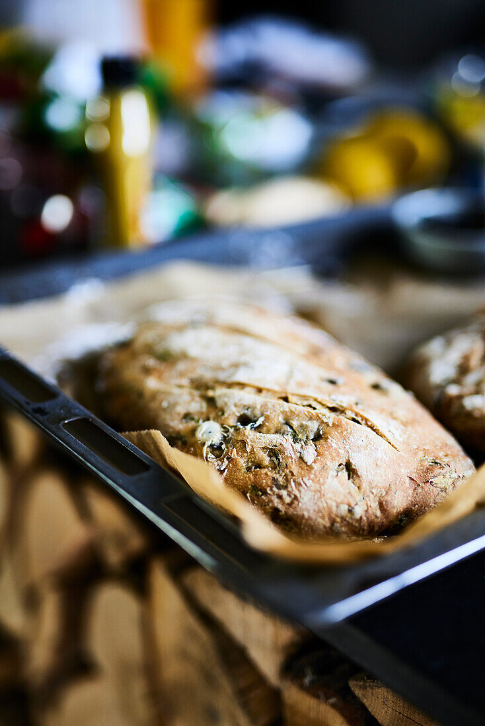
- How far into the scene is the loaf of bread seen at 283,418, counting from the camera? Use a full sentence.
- The depth of the loaf of bread seen at 283,418 is 49.6 centimeters.
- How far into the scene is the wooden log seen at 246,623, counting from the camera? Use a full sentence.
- The depth of the wooden log seen at 246,623 is 54.5 centimeters.
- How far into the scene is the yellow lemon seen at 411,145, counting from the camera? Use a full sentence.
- The depth of the yellow lemon seen at 411,145 is 102.5 centimeters.
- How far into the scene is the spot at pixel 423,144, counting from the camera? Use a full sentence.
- The depth of the spot at pixel 423,144 is 102.8 centimeters.
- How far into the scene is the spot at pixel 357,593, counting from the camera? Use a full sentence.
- The depth of the spot at pixel 357,593 is 39.1 centimeters.
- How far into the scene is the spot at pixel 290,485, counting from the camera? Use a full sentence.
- The depth of the spot at pixel 290,485 is 47.2 centimeters.
